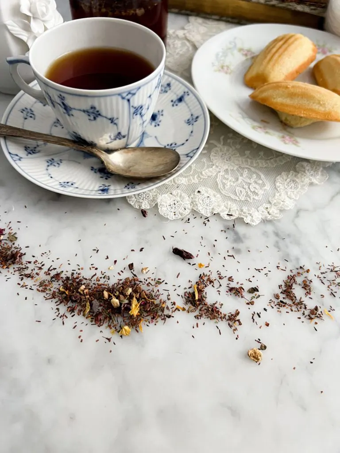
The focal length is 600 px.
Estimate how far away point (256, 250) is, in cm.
36.4
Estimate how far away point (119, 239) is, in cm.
36.4
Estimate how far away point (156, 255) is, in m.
0.359
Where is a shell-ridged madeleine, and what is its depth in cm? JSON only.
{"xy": [281, 60], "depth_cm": 44.1}
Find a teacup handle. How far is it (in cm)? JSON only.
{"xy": [20, 79], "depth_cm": 37.8}
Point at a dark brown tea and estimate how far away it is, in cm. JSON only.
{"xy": [98, 69], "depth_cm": 38.9}
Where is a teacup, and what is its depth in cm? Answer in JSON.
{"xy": [96, 102], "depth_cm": 34.4}
